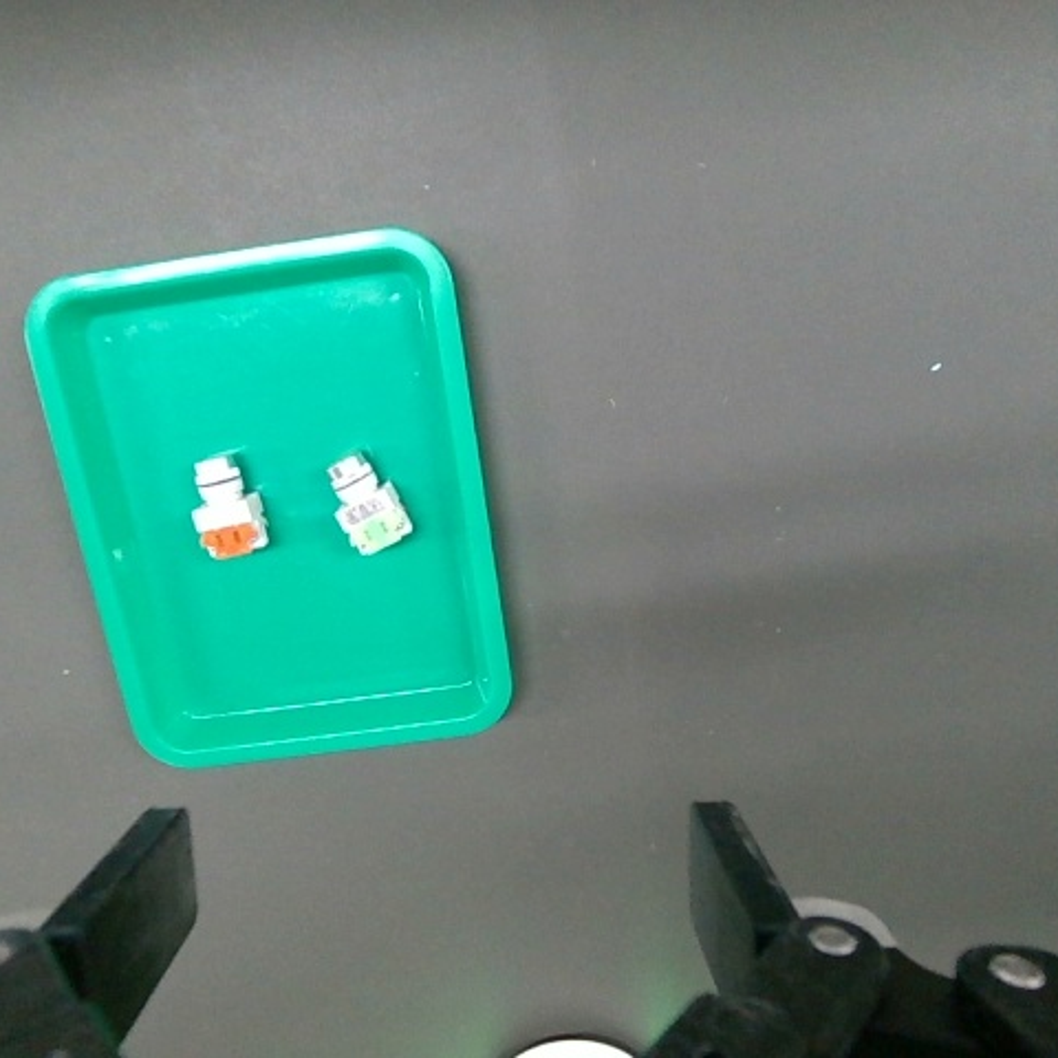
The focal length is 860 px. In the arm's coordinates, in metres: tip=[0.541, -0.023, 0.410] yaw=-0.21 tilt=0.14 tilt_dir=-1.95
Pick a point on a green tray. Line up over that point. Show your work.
Green tray: at (294, 358)
Spot straight below the gripper: (497, 489)
Error right in the image ~ -0.128 m
Error up in the image ~ 0.087 m
Image right, in the arm's axes = (cos(yaw), sin(yaw)) = (cos(-0.21), sin(-0.21)) = (0.978, -0.208)
Image up, in the arm's axes = (-sin(yaw), cos(yaw)) = (0.208, 0.978)
Move = error right * image right + error up * image up = -0.128 * (0.978, -0.208) + 0.087 * (0.208, 0.978) = (-0.107, 0.112) m
New position = tip + move = (0.541, -0.023) + (-0.107, 0.112) = (0.434, 0.089) m
Distance to move = sqrt((-0.107)**2 + 0.112**2) = 0.155 m
Lined up before the move (within 0.02 m)? 0.155 >= 0.02, so no
